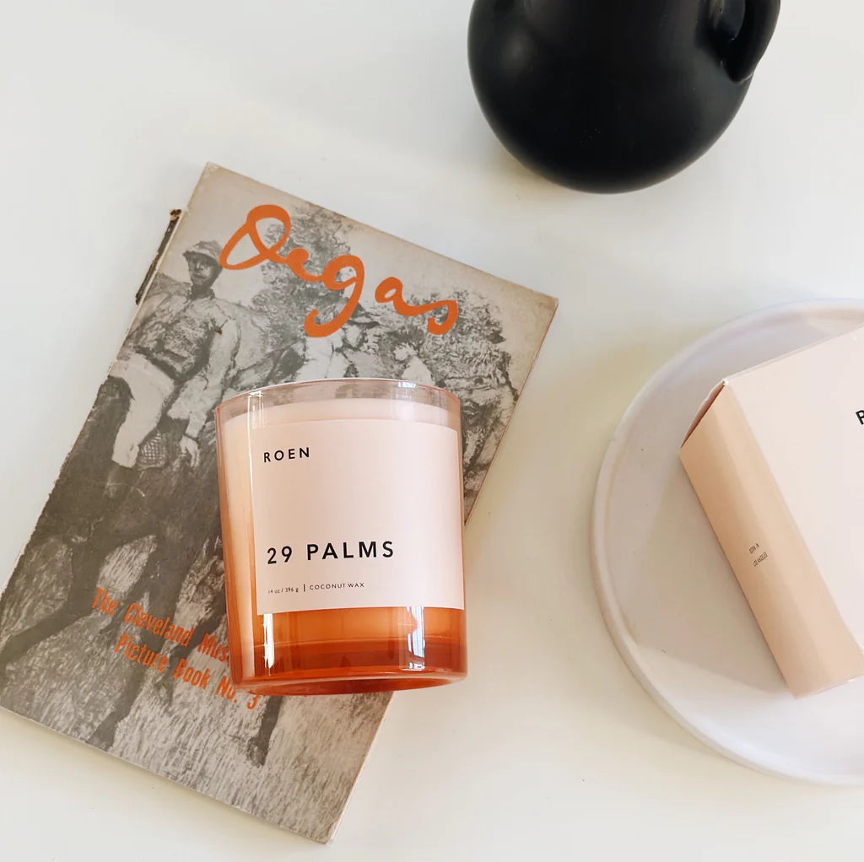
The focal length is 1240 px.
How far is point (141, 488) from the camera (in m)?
0.525
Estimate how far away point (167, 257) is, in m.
0.541
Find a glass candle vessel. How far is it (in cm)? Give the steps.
Position in the image: (343, 537)
Endpoints: (335, 382), (348, 690)
Span in the image = √((348 - 335)² + (690 - 382)²) = 308 px
Physical span ≈ 11.3 cm
Depth = focal length · physical span / span in the image = 1240 · 11.3 / 308 = 45.5 cm
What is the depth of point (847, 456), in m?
0.451
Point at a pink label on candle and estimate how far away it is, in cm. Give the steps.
Position in the image: (357, 514)
Endpoints: (253, 508), (461, 524)
Span in the image = √((461 - 253)² + (524 - 508)²) = 209 px
Physical span ≈ 7.6 cm
Depth = focal length · physical span / span in the image = 1240 · 7.6 / 209 = 45.1 cm
